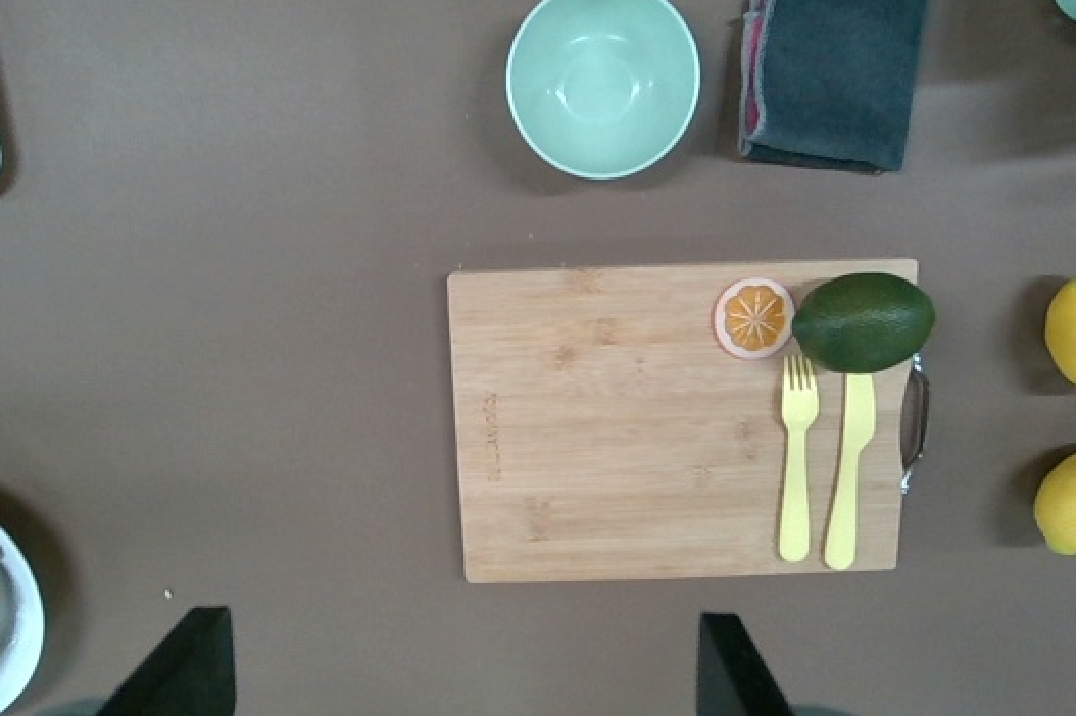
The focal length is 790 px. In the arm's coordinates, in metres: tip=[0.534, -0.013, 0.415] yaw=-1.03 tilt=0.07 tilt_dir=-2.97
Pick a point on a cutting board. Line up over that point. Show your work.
Cutting board: at (623, 443)
Where the gripper would land: (519, 323)
Gap right in the image ≈ 0.075 m
Gap up in the image ≈ -0.089 m
Image right, in the arm's axes = (cos(yaw), sin(yaw)) = (cos(-1.03), sin(-1.03)) = (0.515, -0.857)
Image up, in the arm's axes = (-sin(yaw), cos(yaw)) = (0.857, 0.515)
Move = gap right * image right + gap up * image up = 0.075 * (0.515, -0.857) + (-0.089) * (0.857, 0.515) = (-0.038, -0.110) m
Goal = tip + move = (0.534, -0.013) + (-0.038, -0.110) = (0.496, -0.123) m
Length of the move = sqrt((-0.038)^2 + (-0.110)^2) = 0.116 m
Lined up already (within 0.02 m)? 0.116 >= 0.02, so no
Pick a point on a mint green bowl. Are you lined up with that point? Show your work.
Mint green bowl: at (605, 74)
Where the gripper would land: (519, 323)
Gap right in the image ≈ 0.059 m
Gap up in the image ≈ 0.169 m
Image right, in the arm's axes = (cos(yaw), sin(yaw)) = (cos(-1.03), sin(-1.03)) = (0.515, -0.857)
Image up, in the arm's axes = (-sin(yaw), cos(yaw)) = (0.857, 0.515)
Move = gap right * image right + gap up * image up = 0.059 * (0.515, -0.857) + 0.169 * (0.857, 0.515) = (0.175, 0.036) m
Goal = tip + move = (0.534, -0.013) + (0.175, 0.036) = (0.709, 0.023) m
Length of the move = sqrt(0.175^2 + 0.036^2) = 0.179 m
Lined up (within 0.02 m)? 0.179 >= 0.02, so no
